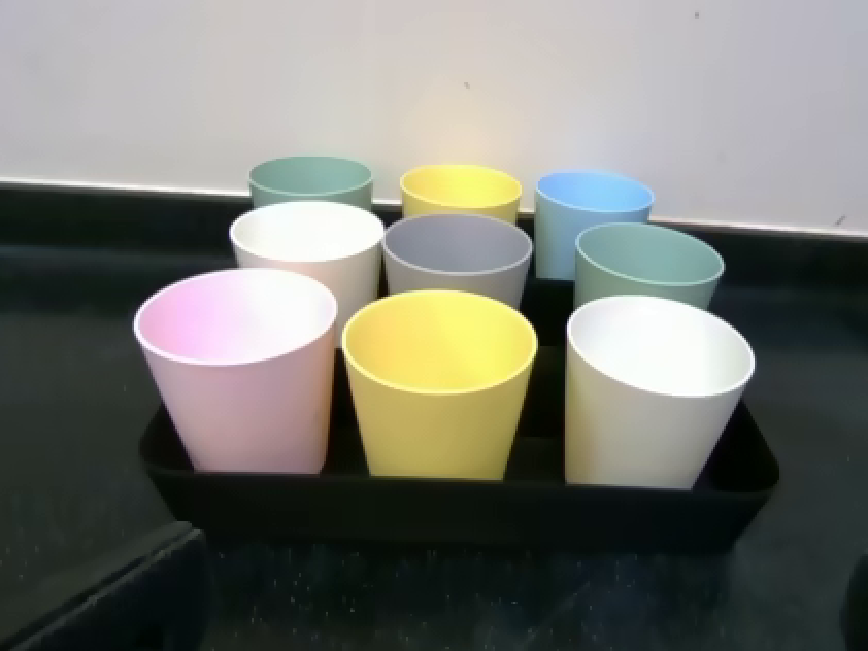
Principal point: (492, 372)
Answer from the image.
Give the 3D coordinates of the pink cup relative to the camera origin, in centimetres, with the axis convention x right, y down, z forward.

(-9.3, -0.2, 24.1)

